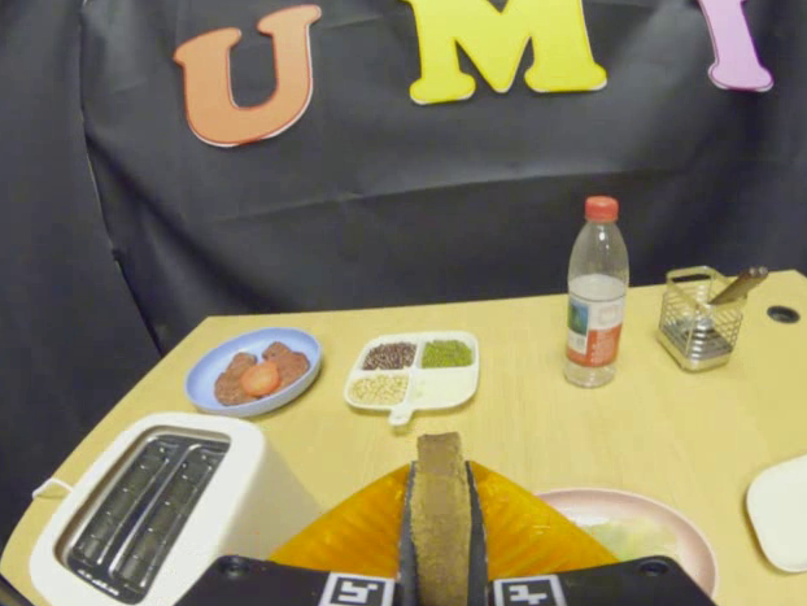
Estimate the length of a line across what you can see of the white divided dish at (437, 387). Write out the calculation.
Actual size ~ 16.3 cm
Edge pixels: (346, 384), (478, 374)
Size in the image = sqrt((478 - 346)**2 + (384 - 374)**2) = 132 px
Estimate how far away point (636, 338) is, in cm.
53.9
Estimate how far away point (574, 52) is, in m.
0.63
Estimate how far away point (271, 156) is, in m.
0.70
